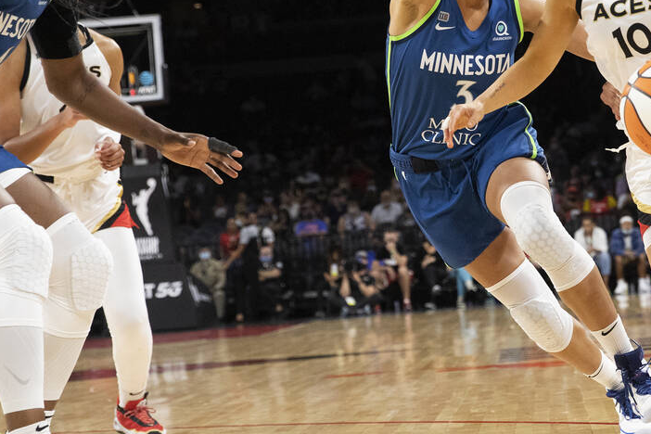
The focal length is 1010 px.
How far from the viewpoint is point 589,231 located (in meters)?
14.8

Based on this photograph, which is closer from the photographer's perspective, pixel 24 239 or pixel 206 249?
pixel 24 239

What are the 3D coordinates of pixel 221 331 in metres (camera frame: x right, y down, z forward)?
(-1.37, 1.51, 13.42)

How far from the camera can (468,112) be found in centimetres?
330

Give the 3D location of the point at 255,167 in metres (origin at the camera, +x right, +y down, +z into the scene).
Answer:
(-1.53, -1.09, 22.23)

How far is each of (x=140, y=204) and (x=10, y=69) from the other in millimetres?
8480

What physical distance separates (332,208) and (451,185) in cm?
1369

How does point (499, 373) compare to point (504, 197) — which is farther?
point (499, 373)

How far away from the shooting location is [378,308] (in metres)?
15.3

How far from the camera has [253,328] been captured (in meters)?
13.6

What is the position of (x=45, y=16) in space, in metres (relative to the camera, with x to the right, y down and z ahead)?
(-0.86, -0.62, 3.13)

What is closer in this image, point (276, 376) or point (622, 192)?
point (276, 376)

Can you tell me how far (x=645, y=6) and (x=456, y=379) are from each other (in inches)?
120

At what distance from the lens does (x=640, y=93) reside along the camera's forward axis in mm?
2960

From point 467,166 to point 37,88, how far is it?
195 centimetres

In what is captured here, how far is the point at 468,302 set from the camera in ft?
51.2

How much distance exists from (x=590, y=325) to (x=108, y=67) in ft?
8.20

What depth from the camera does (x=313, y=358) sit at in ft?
27.0

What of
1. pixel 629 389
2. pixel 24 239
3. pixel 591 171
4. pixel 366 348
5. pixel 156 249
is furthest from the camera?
pixel 591 171

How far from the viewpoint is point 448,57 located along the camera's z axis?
397 centimetres

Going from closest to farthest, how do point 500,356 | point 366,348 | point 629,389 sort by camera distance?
point 629,389
point 500,356
point 366,348

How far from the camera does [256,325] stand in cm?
1452

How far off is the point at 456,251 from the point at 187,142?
137cm
